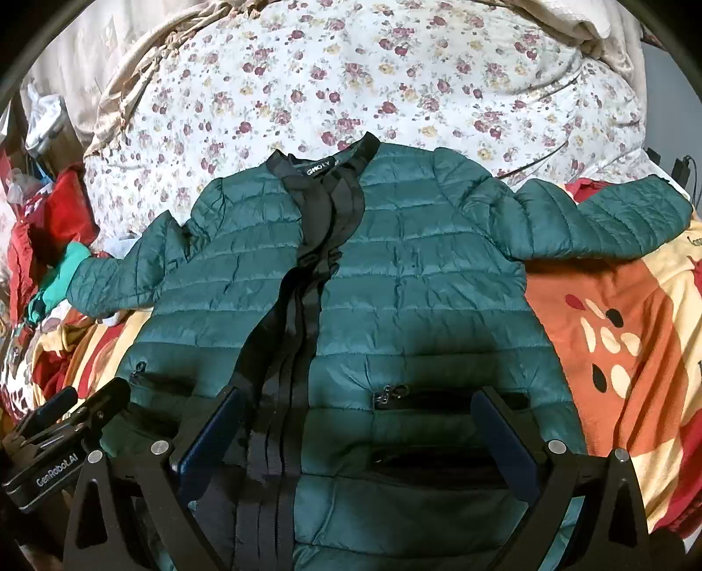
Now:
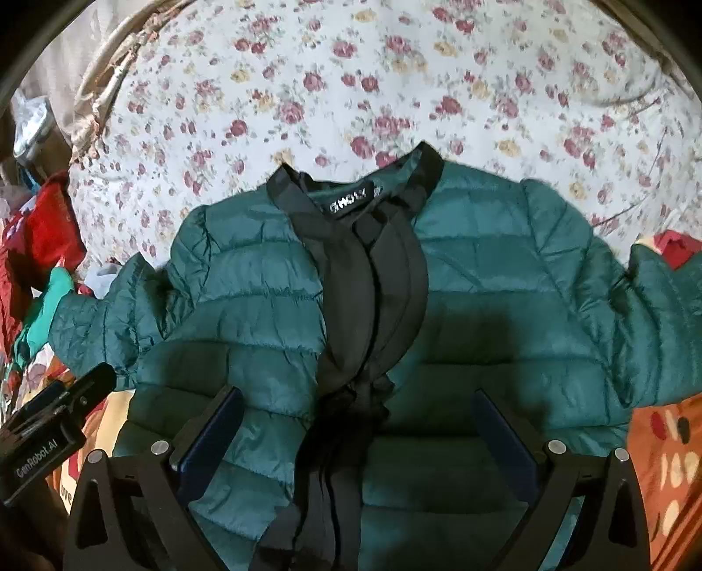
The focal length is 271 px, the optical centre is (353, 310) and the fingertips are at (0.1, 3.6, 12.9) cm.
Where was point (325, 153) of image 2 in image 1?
[304, 143]
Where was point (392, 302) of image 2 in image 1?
[342, 216]
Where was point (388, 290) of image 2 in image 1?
[340, 211]
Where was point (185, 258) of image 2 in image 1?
[204, 213]
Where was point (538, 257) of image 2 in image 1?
[437, 187]
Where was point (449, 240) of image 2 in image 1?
[379, 184]
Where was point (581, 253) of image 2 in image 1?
[471, 182]
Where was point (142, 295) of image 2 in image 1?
[171, 234]
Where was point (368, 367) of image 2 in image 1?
[326, 246]
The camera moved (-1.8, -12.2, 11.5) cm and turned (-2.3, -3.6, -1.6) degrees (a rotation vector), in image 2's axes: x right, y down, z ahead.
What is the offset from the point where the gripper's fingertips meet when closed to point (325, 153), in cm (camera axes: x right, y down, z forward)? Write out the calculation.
Same point in image 1: (304, 143)
Lens distortion: too large to triangulate
Depth ≈ 26.3 cm
Right of the camera ≈ -3.1 cm
Down from the camera ≈ -17.5 cm
From the fingertips = (right, down, depth) - fingertips = (-3.1, -17.5, 26.3) - (0.1, 3.6, 12.9) = (-3.2, -21.1, 13.4) cm
Is that point where the fingertips would close? no
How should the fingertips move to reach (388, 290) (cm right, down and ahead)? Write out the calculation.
Same point in image 1: (340, 211)
Lens distortion: too large to triangulate
Depth ≈ 20.0 cm
Right of the camera = (x - centre x) × depth / focal length = (388 - 353) × 20.0 / 271 = 2.6 cm
Down from the camera = (y - centre y) × depth / focal length = (290 - 310) × 20.0 / 271 = -1.5 cm
From the fingertips = (right, down, depth) - fingertips = (2.6, -1.5, 20.0) - (0.1, 3.6, 12.9) = (2.5, -5.1, 7.1) cm
Is that point where the fingertips would close? no
